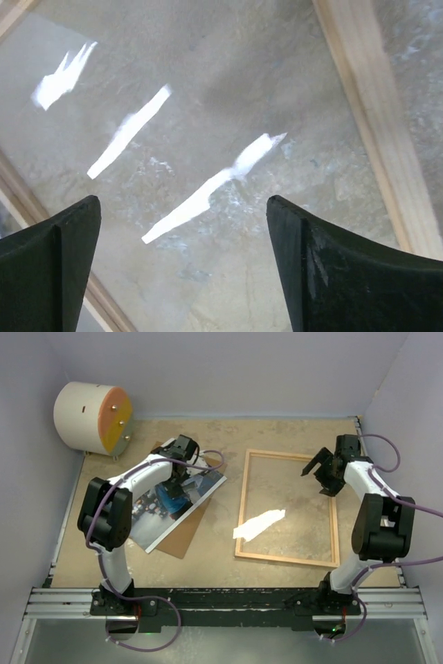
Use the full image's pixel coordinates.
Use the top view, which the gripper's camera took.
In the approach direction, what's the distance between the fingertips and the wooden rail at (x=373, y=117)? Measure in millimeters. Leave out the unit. 39
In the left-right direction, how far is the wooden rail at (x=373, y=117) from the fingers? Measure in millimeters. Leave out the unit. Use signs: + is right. +101
